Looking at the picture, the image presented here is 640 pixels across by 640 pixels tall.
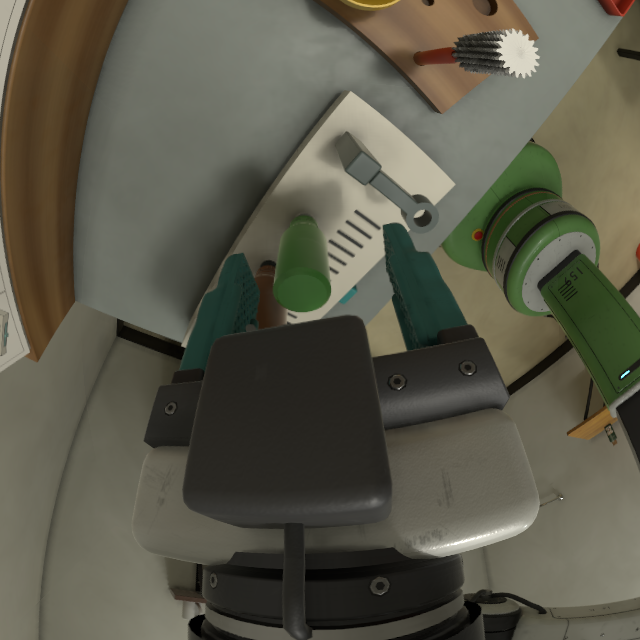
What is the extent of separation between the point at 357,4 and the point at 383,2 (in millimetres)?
26

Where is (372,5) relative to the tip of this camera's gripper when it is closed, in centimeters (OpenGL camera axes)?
(3.4, 16.3, 4.2)

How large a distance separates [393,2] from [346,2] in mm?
30

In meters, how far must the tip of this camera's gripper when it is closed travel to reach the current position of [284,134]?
0.160

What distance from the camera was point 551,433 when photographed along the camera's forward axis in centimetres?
164.3

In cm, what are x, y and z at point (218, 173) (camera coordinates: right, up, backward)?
(-9.7, 14.1, -25.8)

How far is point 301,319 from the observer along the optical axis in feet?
1.112

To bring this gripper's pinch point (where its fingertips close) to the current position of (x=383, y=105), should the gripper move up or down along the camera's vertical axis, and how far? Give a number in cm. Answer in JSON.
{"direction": "up", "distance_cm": 15.8}

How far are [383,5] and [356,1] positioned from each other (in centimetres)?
2.3

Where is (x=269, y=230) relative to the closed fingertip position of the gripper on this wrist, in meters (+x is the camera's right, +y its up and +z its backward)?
(-0.043, 0.048, -0.105)

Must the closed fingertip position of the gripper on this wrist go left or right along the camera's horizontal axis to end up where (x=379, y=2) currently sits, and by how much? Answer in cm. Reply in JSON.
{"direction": "right", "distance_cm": 4.1}

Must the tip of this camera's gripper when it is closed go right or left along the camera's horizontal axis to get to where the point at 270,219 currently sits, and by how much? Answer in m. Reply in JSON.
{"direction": "left", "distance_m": 0.041}

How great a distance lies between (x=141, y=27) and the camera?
14.2cm

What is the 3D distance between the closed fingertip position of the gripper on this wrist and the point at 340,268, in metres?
0.140

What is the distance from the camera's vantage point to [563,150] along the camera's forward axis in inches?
33.96

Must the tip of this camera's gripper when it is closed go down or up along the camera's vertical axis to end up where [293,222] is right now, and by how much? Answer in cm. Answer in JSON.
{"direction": "up", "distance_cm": 4.7}

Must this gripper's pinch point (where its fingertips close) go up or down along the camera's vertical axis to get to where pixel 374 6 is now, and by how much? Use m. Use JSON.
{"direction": "up", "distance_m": 0.163}

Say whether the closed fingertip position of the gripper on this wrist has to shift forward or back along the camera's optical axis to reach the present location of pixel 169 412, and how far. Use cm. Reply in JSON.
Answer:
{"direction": "back", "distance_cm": 8.1}

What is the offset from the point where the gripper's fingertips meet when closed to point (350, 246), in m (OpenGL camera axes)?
(0.030, 0.037, -0.120)

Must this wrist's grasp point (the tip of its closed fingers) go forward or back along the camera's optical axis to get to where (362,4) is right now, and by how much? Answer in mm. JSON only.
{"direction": "back", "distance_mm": 42}
